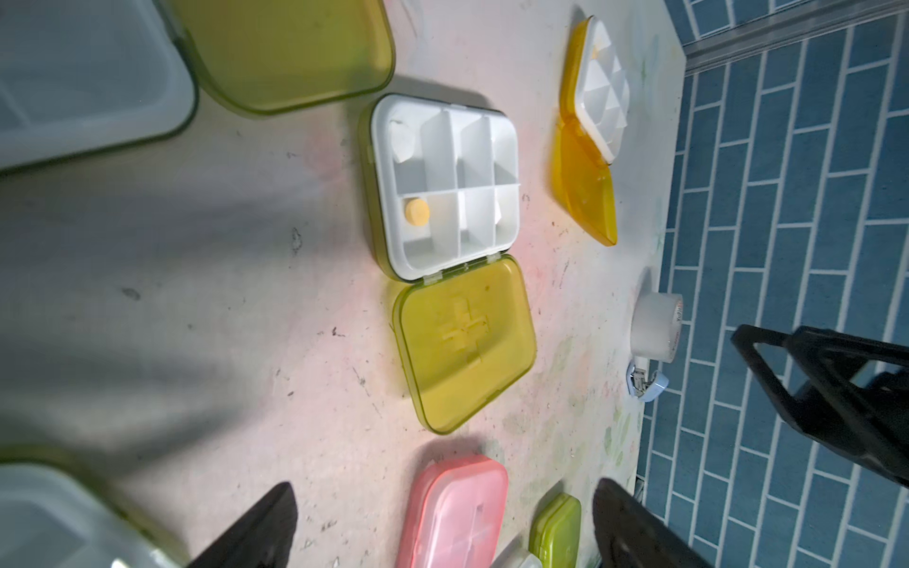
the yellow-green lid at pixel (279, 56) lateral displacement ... left 5.3 centimeters
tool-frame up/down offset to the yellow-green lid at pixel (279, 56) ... up 10.9 centimeters
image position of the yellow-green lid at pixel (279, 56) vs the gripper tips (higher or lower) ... higher
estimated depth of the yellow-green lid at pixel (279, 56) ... 10.3 centimeters
